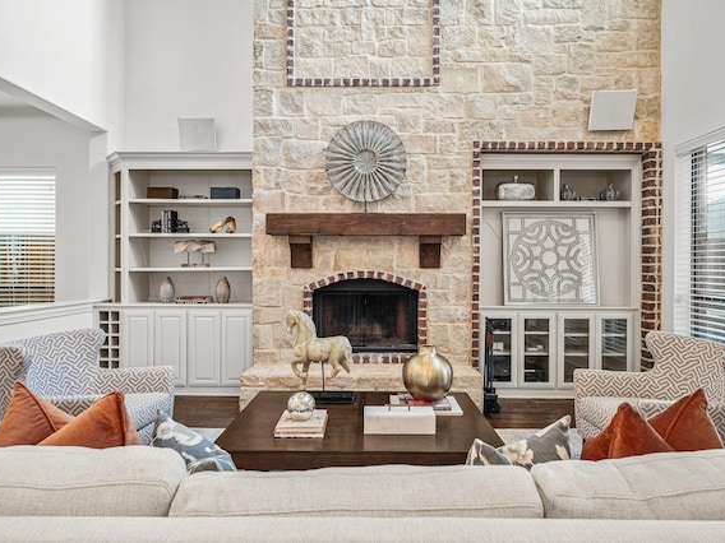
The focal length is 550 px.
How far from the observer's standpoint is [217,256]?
214 inches

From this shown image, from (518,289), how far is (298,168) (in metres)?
2.17

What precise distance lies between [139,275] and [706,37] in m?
5.09

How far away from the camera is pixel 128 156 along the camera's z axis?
5.02m

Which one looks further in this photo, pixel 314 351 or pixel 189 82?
pixel 189 82

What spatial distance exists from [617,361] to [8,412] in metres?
4.63

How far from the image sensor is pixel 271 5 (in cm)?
460

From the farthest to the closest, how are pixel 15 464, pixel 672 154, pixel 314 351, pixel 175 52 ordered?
pixel 175 52
pixel 672 154
pixel 314 351
pixel 15 464

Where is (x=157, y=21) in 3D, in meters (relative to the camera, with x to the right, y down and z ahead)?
(-2.02, -2.48, 5.45)

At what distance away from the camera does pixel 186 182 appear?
5.44 metres

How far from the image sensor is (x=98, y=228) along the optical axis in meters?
5.23

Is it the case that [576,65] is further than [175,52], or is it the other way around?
[175,52]

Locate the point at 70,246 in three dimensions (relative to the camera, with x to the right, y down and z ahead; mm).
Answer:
(-2967, -254, 5632)

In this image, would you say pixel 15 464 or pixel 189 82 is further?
pixel 189 82

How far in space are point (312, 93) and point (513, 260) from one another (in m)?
2.25

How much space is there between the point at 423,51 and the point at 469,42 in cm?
39

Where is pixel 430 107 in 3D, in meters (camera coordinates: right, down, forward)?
(0.57, -1.37, 4.57)

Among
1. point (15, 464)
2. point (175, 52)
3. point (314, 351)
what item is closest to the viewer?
point (15, 464)

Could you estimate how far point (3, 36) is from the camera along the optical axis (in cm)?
375

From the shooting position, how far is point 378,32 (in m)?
4.57

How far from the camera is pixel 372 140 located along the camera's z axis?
4.54 m

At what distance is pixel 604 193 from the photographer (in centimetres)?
481

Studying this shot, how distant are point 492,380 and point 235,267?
265cm
